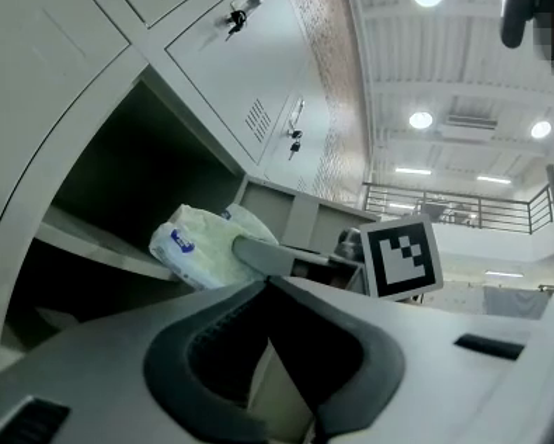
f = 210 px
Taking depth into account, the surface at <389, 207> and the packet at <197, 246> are 5.4m apart.
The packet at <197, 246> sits 0.2m from the camera.
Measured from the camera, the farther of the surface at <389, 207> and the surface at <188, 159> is the surface at <389, 207>.
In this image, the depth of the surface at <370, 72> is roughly 3.5m.
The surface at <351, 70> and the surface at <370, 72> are 1.4m apart.
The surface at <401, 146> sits 4.9m from the camera.
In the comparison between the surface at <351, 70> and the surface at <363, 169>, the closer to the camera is the surface at <351, 70>.
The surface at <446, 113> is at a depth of 3.6m.
